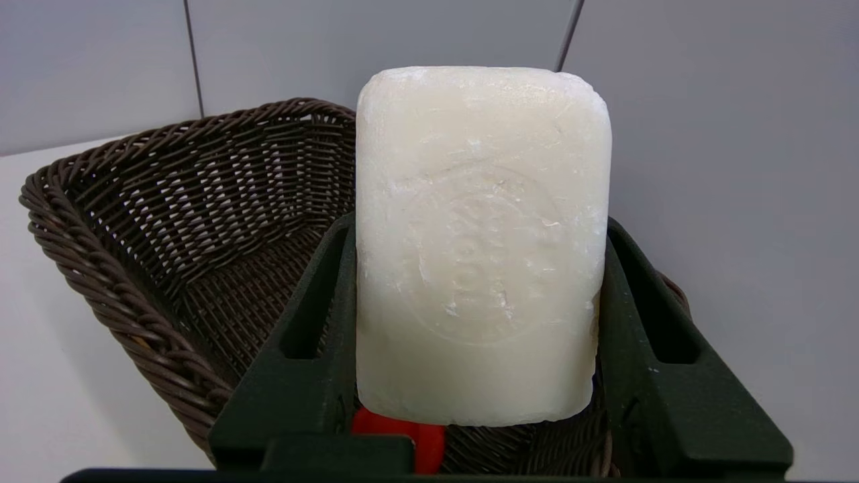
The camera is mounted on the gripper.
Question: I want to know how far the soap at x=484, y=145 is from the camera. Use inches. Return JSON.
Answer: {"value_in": 4.1}

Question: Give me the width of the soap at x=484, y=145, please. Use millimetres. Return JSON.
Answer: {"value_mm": 62}

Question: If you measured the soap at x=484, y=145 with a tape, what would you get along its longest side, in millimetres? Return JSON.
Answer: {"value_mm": 89}

